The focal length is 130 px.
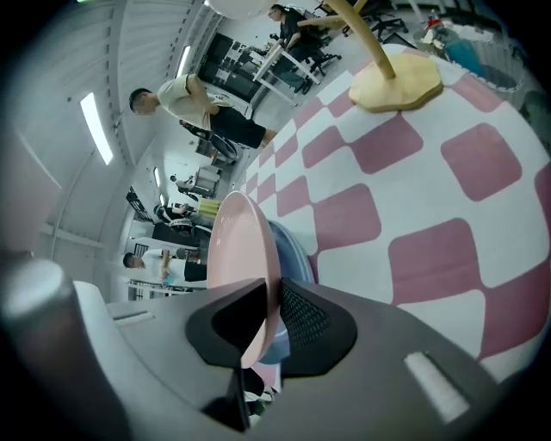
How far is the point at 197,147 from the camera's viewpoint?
3.21m

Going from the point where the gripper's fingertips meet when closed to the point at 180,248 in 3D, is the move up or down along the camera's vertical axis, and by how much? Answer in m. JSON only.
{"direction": "down", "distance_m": 1.017}

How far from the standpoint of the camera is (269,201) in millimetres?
307

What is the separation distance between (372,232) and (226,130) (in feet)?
3.99

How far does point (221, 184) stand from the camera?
12.030 feet

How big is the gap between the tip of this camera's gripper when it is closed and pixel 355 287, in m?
0.10

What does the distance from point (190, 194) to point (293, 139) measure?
5082 mm

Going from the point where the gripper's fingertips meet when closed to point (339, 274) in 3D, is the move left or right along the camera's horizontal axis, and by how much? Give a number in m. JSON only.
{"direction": "right", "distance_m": 0.083}

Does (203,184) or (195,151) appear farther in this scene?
(203,184)

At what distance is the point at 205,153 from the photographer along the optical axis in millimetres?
3425

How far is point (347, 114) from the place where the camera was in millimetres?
171

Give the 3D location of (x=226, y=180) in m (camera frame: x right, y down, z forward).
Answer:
(-1.516, -1.073, 3.764)

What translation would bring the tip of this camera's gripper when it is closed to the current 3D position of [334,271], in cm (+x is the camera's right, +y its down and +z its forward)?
(7.9, 1.7, 4.0)

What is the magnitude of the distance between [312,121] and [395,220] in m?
0.25

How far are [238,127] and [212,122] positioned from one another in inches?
9.11

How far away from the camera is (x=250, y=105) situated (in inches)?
159.90

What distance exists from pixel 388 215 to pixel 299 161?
19.3cm

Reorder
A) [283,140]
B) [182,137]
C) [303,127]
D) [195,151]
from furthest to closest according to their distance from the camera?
[195,151] → [182,137] → [283,140] → [303,127]

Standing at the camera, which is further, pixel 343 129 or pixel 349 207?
pixel 343 129

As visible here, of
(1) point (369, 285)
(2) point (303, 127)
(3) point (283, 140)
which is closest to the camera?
(1) point (369, 285)

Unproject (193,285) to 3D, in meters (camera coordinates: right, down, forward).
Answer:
(-1.860, 1.566, 2.417)

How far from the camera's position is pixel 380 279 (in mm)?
103

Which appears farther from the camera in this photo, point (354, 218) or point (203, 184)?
point (203, 184)

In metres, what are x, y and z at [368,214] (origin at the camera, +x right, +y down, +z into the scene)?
(0.105, -0.001, 0.130)

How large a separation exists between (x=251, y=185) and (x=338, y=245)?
340mm

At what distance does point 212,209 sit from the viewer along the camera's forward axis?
8.402 feet

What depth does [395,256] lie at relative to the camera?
3.85 inches
